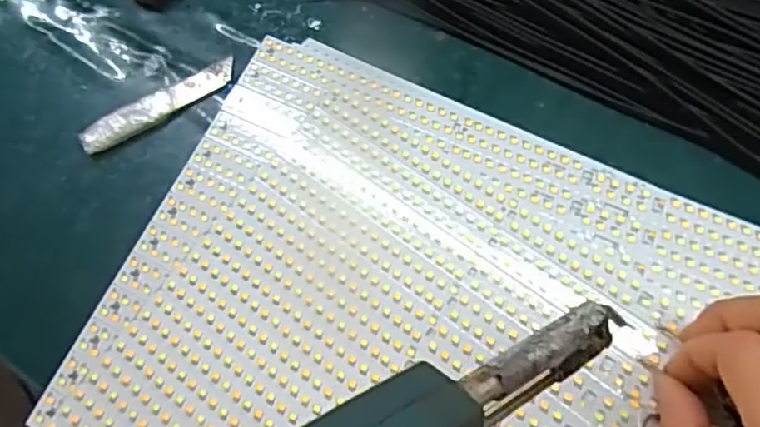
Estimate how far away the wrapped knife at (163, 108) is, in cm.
40.8
